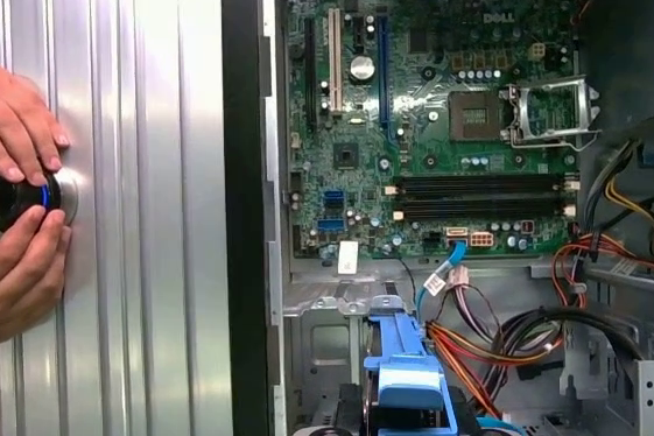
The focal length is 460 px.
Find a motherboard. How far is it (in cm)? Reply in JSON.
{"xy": [410, 72], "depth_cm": 39.0}
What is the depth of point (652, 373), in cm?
24.7
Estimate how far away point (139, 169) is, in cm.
41.3
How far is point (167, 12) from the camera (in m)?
0.411
